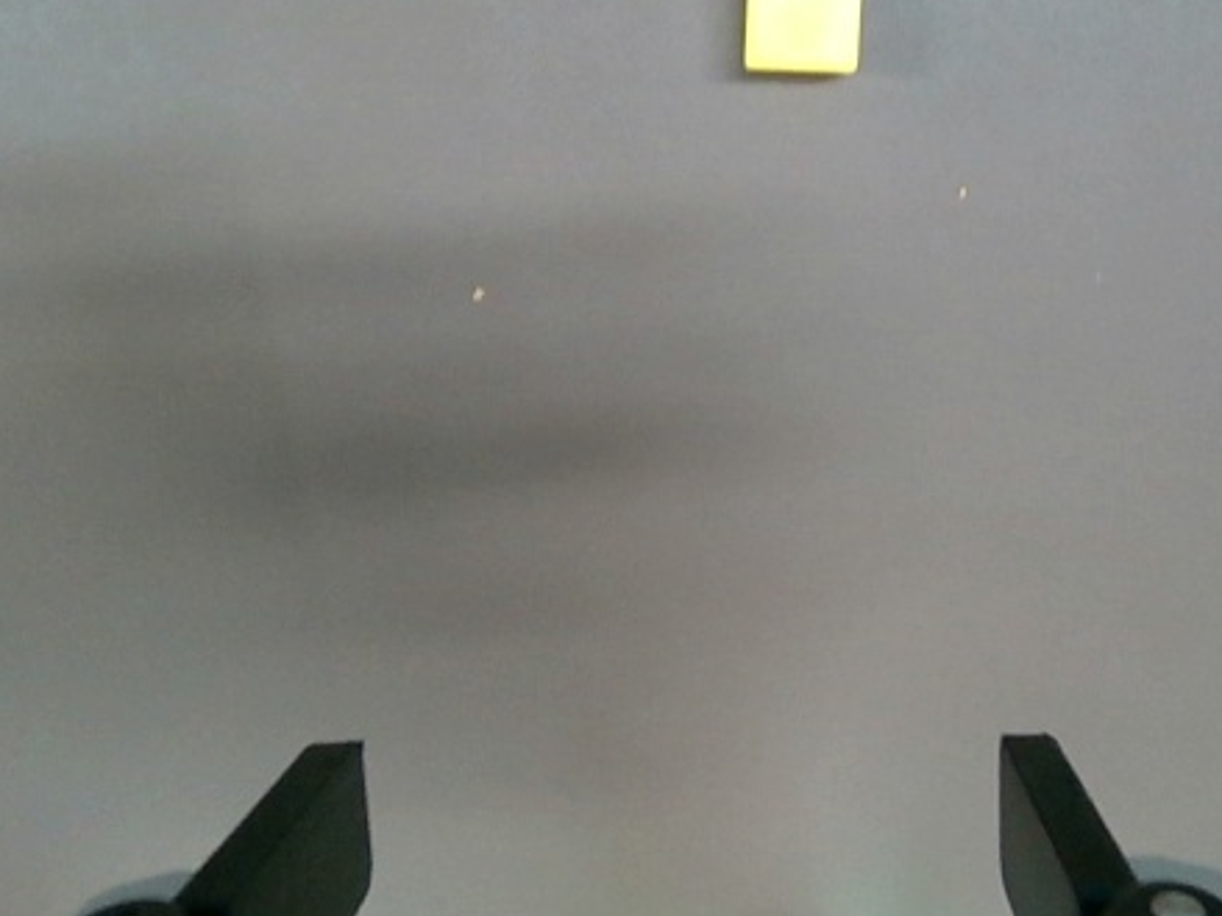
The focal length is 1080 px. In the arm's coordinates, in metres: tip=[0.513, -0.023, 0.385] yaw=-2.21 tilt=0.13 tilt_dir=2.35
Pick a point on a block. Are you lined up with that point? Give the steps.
Block: at (808, 12)
Spot straight below the gripper: (741, 293)
Offset right in the image: about 0.032 m
Offset up in the image: about 0.132 m
Image right, in the arm's axes = (cos(yaw), sin(yaw)) = (cos(-2.21), sin(-2.21)) = (-0.597, -0.803)
Image up, in the arm's axes = (-sin(yaw), cos(yaw)) = (0.803, -0.597)
Move = offset right * image right + offset up * image up = 0.032 * (-0.597, -0.803) + 0.132 * (0.803, -0.597) = (0.087, -0.105) m
Target = tip + move = (0.513, -0.023) + (0.087, -0.105) = (0.600, -0.128) m
Distance to move = sqrt(0.087^2 + (-0.105)^2) = 0.136 m
Lined up (within 0.02 m)? 0.136 >= 0.02, so no
